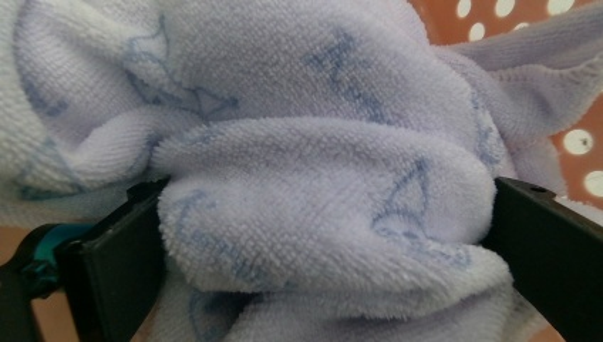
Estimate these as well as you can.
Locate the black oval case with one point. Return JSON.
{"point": null}
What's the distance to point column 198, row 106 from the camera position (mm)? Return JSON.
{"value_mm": 76}
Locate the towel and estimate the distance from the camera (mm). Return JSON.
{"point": [320, 107], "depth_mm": 70}
